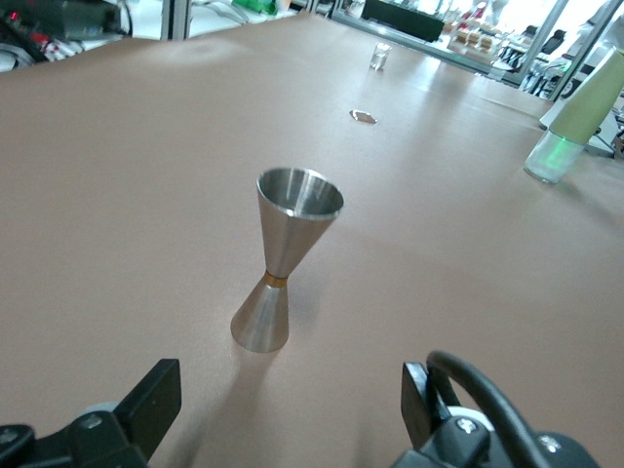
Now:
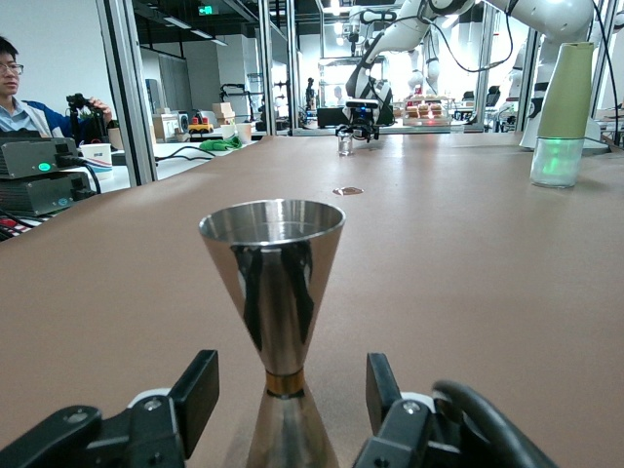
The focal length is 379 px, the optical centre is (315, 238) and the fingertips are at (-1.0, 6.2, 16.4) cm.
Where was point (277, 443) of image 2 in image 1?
[259, 311]
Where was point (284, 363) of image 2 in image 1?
[279, 271]
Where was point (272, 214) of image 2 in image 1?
[302, 186]
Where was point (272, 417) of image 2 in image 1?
[260, 296]
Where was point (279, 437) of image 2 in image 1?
[261, 308]
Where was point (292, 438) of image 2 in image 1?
[268, 311]
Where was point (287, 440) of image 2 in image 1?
[265, 312]
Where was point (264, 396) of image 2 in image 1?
[260, 283]
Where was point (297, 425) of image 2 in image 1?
[273, 306]
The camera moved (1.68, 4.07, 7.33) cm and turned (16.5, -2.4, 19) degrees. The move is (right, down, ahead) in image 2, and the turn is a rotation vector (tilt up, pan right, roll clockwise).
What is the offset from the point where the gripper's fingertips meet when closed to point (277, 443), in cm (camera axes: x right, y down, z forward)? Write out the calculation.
In image 1: (259, 311)
Lens distortion: small
Corrected for the turn = (259, 311) rotated by (-16.5, 2.4, -19) degrees = (319, 446)
Disparity in x = 319 - 277 = 42 px
Pixels from centre = 319 - 315 = 4 px
Depth = (focal length · move right - pixels from centre · move ahead) / disparity = (379 · 1.68 - 4 · 7.33) / 42 = (636.72 - 29.32) / 42 = 607.4 / 42 = 14.5 cm
Right of the camera = (x - centre x) · depth / focal length = (277 - 315) · 14.5 / 379 = -1.5 cm
Down from the camera = (y - centre y) · depth / focal length = (443 - 238) · 14.5 / 379 = 7.8 cm
Offset = (right, down, depth) - fingertips = (-1.5, 7.8, 14.5) - (-1.0, 6.2, 16.4) = (-0.5, 1.6, -1.9) cm
If I closed now, would that point be between the fingertips? maybe
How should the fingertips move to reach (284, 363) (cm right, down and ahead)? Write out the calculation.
In image 1: (279, 271)
Lens distortion: small
Corrected for the turn = (279, 271) rotated by (-16.5, 2.4, -19) degrees = (325, 393)
Disparity in x = 325 - 284 = 41 px
Pixels from centre = 325 - 315 = 10 px
Depth = (focal length · move right - pixels from centre · move ahead) / disparity = (379 · 1.68 - 10 · 7.33) / 41 = (636.72 - 73.3) / 41 = 563.42 / 41 = 13.7 cm
Right of the camera = (x - centre x) · depth / focal length = (284 - 315) · 13.7 / 379 = -1.1 cm
Down from the camera = (y - centre y) · depth / focal length = (363 - 238) · 13.7 / 379 = 4.5 cm
Offset = (right, down, depth) - fingertips = (-1.1, 4.5, 13.7) - (-1.0, 6.2, 16.4) = (-0.1, -1.7, -2.7) cm
If I closed now, would that point be between the fingertips? no
